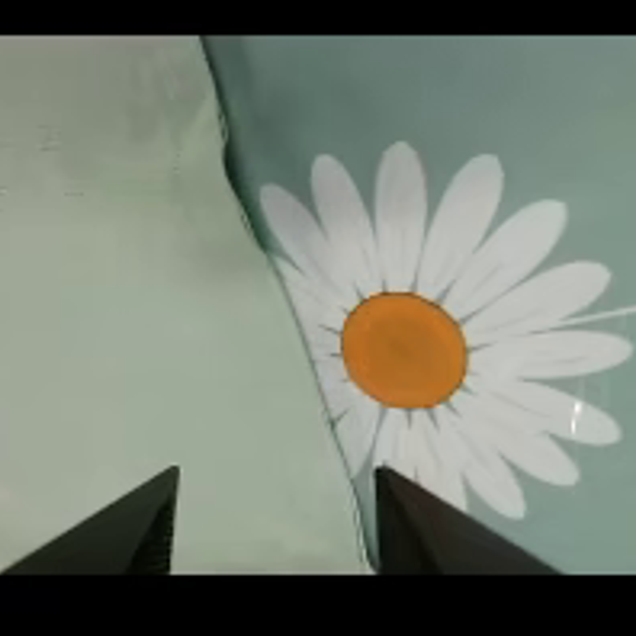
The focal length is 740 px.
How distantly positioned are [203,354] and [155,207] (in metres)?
0.056

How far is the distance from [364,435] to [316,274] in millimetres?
60

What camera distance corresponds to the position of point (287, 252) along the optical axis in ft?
0.776

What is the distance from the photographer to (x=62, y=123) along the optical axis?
0.796 ft

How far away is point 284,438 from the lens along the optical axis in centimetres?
26.7

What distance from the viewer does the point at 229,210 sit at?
237mm

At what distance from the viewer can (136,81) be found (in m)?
0.228

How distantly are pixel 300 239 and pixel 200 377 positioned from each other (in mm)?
69

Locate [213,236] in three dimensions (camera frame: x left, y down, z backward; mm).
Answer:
(34, -27, -242)

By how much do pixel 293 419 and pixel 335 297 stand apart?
5.2 cm

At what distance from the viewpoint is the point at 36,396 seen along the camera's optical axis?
0.299 m

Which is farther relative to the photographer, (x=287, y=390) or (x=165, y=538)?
(x=287, y=390)

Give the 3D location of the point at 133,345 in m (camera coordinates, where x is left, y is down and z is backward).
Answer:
(0.069, 0.010, -0.272)

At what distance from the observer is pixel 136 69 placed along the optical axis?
22.7 cm

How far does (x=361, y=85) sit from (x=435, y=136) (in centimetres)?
2.6

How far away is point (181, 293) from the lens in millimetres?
256

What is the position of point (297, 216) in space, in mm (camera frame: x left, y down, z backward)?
(7, -31, -230)

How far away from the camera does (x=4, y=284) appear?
10.98 inches

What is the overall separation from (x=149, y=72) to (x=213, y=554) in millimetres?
192
